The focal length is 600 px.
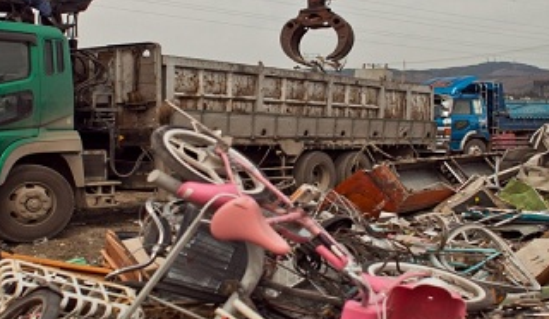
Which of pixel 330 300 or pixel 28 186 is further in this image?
pixel 28 186

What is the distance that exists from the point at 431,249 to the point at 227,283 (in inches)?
95.5

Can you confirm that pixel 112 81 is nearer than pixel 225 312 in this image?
No

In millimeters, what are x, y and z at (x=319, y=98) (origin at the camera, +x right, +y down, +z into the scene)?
(774, -1035, 10128)

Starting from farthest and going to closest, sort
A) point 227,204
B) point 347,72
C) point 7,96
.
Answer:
1. point 347,72
2. point 7,96
3. point 227,204

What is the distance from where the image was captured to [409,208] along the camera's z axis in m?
7.50

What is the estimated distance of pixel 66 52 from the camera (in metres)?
7.29

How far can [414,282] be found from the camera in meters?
2.96

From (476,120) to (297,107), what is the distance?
8.56 meters

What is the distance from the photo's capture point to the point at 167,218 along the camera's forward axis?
348 cm

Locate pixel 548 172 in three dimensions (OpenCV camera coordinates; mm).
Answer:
(3993, 185, 8680)

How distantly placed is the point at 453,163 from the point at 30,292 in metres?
8.15

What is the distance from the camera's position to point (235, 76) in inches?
345

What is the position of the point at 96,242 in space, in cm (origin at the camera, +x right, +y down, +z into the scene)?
(-204, 95, 704)

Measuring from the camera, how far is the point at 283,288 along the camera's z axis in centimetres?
319

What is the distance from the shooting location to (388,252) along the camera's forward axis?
4490 millimetres

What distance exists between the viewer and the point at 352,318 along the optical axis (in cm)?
288

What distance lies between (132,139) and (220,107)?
4.25 feet

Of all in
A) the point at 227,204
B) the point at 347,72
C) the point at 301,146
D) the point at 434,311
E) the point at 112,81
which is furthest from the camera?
the point at 347,72

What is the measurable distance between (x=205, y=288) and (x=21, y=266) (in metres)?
1.07

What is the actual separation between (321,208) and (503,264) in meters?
1.97

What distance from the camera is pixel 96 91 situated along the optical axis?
8.10 meters

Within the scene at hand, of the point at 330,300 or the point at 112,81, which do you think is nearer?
the point at 330,300
